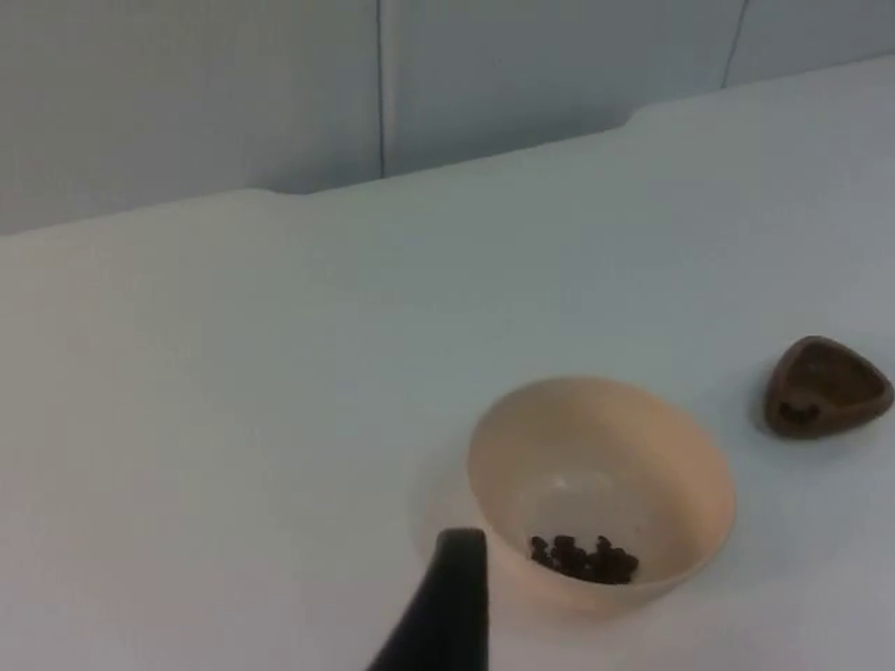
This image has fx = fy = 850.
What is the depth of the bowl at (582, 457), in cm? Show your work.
Real span: about 14.0 cm
Edges: (566, 378), (641, 604)
Span in the image = sqrt((641 - 566)^2 + (604 - 378)^2) = 238 px
Distance = focal length * real span / span in the image = 850 * 14.0 / 238 = 50.0 cm
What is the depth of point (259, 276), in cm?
68.1
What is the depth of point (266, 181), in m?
0.767
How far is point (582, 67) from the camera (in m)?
0.842
